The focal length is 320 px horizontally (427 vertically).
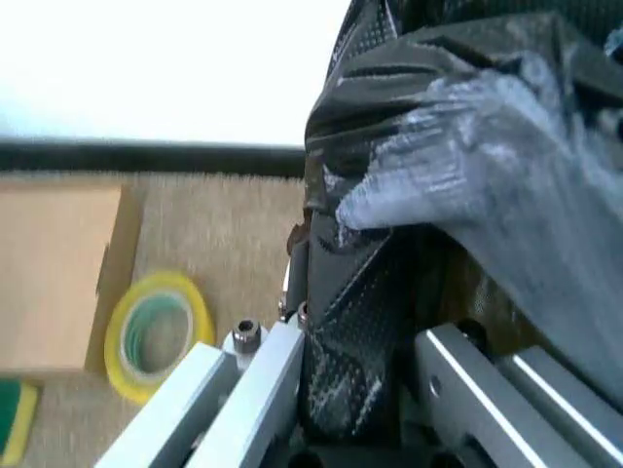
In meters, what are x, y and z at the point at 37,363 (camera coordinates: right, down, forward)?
(-0.295, 0.101, 0.336)

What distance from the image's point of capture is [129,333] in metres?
0.375

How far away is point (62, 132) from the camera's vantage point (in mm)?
453

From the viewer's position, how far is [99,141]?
18.32 inches

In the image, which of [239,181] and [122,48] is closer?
[122,48]

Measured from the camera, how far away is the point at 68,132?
1.486 feet

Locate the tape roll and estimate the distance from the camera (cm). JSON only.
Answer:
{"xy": [156, 335], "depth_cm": 40.3}

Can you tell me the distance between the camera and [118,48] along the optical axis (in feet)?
1.192

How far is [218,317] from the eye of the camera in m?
0.428

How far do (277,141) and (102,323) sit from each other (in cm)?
28.7

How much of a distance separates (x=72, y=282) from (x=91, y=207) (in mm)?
79

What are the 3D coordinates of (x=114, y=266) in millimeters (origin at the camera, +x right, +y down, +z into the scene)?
(-253, 28, 403)

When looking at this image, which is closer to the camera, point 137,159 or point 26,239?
point 26,239

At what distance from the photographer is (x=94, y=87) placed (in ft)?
1.313

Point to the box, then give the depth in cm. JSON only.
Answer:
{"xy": [54, 277], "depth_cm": 37.2}

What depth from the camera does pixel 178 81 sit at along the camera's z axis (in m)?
0.395

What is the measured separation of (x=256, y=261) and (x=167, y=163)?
0.611 ft

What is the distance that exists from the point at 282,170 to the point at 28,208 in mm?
340
